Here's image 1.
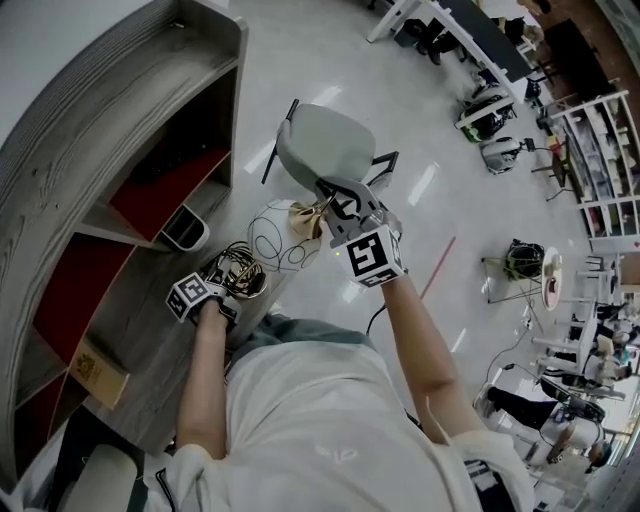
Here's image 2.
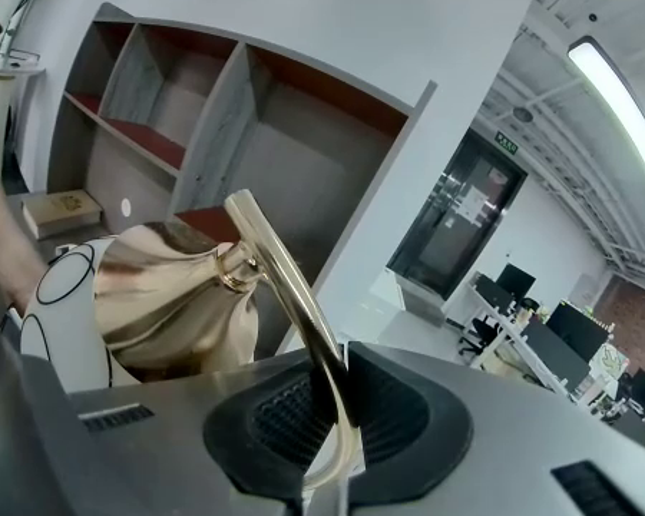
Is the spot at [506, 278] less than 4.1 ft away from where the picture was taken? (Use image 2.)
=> No
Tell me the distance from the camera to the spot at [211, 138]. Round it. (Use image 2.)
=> About 1 ft
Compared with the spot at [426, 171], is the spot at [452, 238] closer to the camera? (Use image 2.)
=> No
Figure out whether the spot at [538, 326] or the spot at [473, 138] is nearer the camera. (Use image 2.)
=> The spot at [538, 326]
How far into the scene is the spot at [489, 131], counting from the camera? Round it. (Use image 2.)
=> About 7 ft
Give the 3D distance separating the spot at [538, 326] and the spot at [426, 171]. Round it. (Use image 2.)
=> About 7 ft
